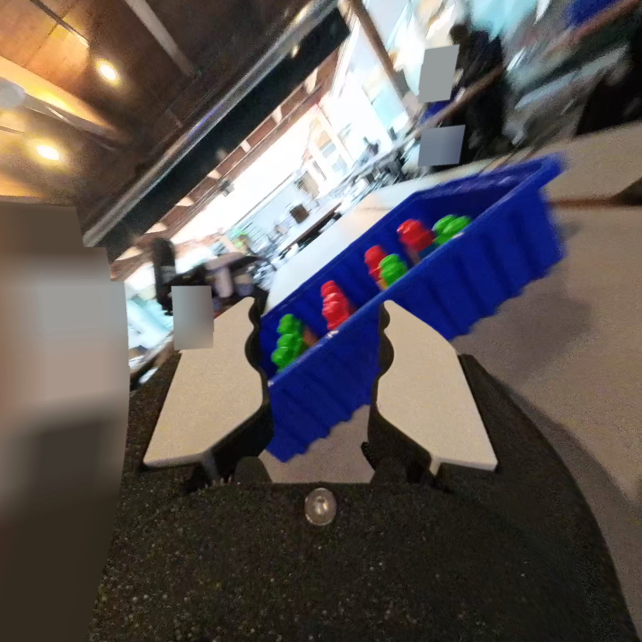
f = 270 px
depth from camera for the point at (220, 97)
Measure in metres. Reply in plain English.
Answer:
Roughly 3.8 meters.
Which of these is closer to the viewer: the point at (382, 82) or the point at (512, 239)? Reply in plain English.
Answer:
That would be the point at (512, 239).
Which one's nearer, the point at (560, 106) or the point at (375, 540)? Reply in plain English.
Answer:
The point at (375, 540) is closer.
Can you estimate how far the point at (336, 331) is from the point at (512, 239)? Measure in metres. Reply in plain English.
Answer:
Just about 0.2 meters.
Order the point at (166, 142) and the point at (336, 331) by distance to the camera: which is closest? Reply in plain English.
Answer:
Closer: the point at (336, 331)
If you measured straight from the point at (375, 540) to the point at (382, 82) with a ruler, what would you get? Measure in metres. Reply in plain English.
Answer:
Looks like 6.1 meters.
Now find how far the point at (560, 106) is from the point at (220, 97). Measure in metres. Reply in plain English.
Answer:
The distance is about 4.2 meters.
